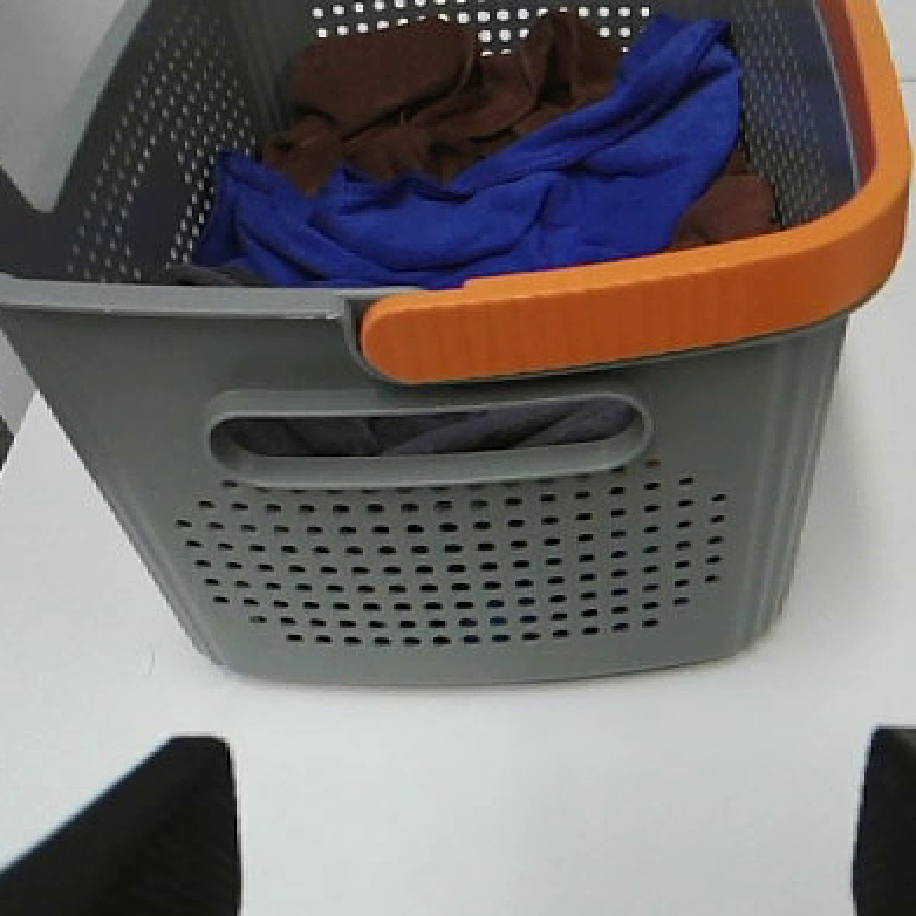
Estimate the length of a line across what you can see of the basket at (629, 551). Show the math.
Physical size ~ 21.8 cm
Opposite edges: (12, 342), (839, 342)
Apparent size = 839 - 12 = 827 px
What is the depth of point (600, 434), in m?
0.364
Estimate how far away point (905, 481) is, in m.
0.481
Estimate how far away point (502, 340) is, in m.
0.278
